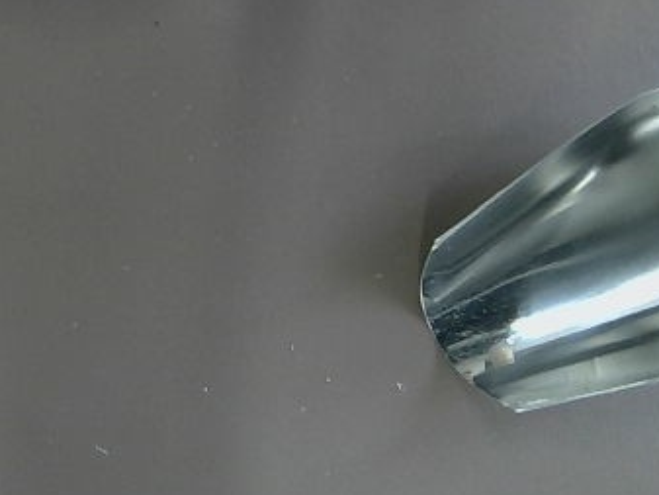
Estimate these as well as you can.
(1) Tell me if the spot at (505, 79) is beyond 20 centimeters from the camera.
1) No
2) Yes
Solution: 2) Yes
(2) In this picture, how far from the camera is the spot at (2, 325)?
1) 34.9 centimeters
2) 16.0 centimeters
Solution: 1) 34.9 centimeters
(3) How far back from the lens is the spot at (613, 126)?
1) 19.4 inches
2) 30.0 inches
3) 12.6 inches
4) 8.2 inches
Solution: 3) 12.6 inches
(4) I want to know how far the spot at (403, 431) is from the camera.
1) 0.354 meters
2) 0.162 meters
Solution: 1) 0.354 meters
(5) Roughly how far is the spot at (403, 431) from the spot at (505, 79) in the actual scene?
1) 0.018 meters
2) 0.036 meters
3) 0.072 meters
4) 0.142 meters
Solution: 4) 0.142 meters
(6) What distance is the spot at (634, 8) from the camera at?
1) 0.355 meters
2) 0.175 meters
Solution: 1) 0.355 meters
